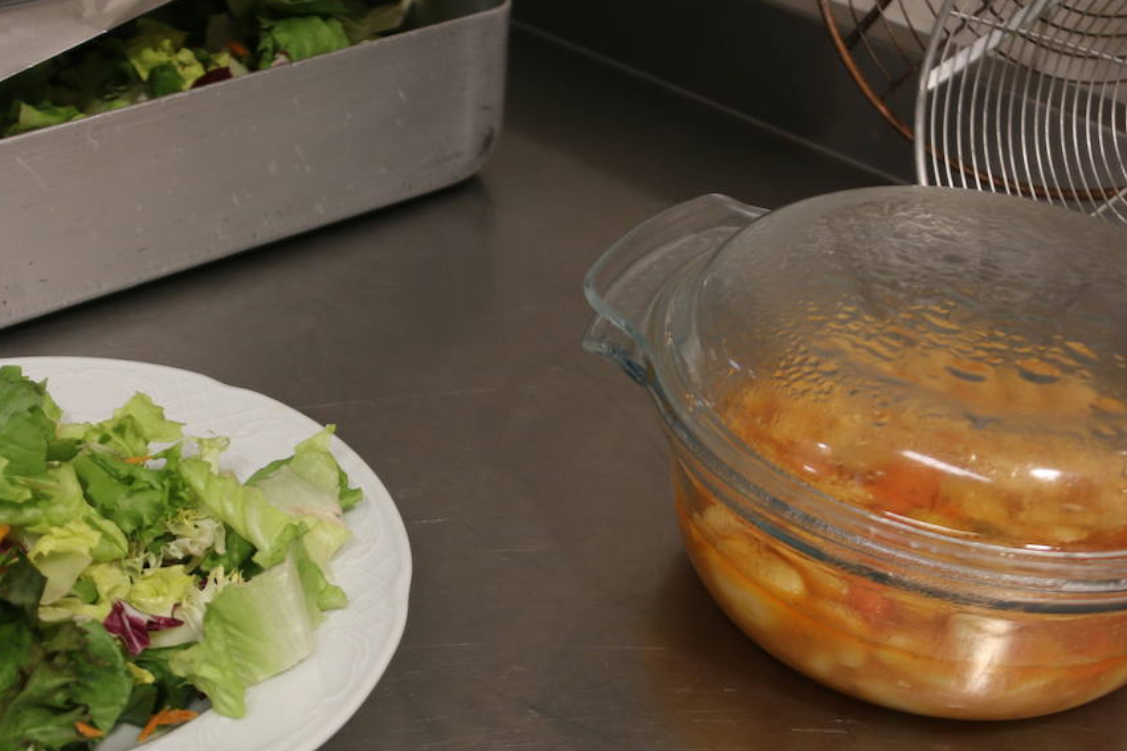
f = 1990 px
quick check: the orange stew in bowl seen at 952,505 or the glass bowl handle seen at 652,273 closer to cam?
orange stew in bowl
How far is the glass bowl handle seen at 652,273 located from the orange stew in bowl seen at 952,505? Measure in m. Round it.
0.17
